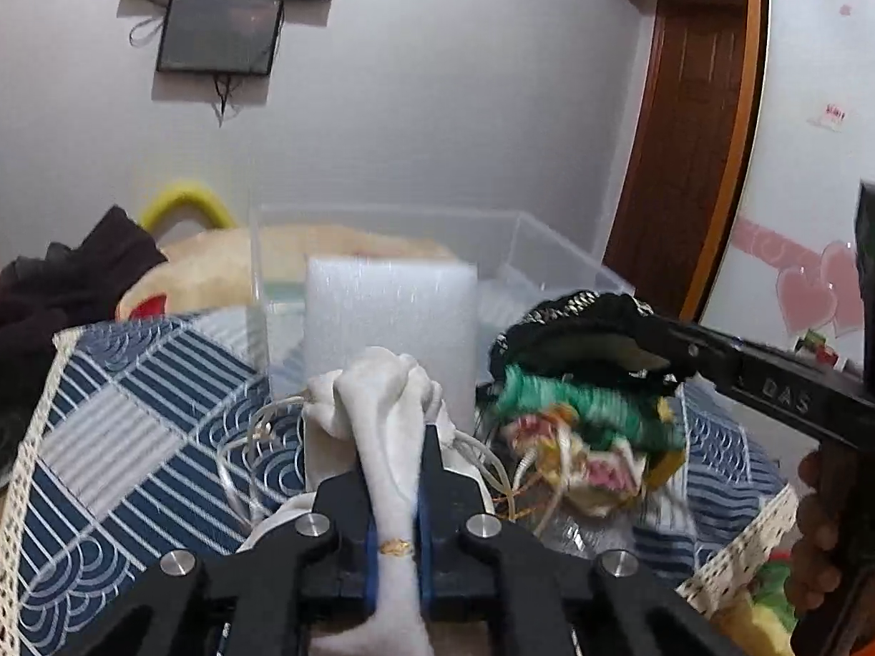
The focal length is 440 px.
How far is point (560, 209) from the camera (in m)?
2.069
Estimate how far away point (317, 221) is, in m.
0.346
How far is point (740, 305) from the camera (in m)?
1.066
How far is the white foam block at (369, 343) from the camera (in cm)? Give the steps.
Actual size ≈ 7.6 cm
Endpoints: (304, 341), (475, 347)
Size in pixels = √((475 - 304)² + (347 - 341)²) = 171 px
Depth = focal length × actual size / size in pixels = 440 × 7.6 / 171 = 19.6 cm
